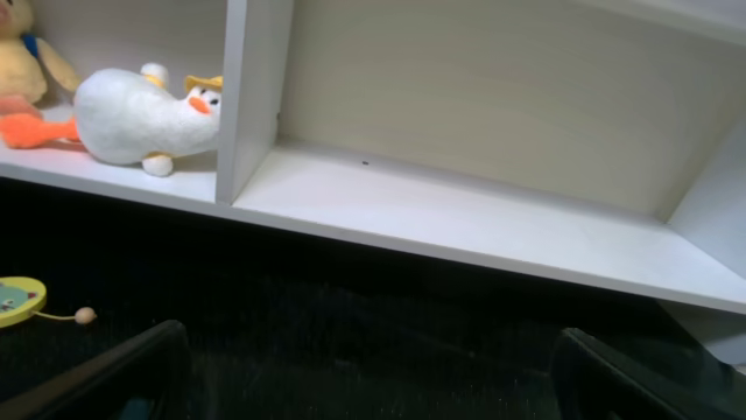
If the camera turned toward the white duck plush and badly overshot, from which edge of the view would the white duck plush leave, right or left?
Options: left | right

right

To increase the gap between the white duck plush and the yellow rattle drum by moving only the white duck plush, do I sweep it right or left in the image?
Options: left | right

right

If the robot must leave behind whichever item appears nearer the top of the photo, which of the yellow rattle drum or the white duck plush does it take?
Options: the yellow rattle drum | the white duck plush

the yellow rattle drum

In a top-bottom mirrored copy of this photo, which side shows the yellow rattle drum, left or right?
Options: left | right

left

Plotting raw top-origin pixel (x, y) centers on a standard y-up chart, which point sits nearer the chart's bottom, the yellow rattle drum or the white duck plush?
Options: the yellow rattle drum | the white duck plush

the white duck plush

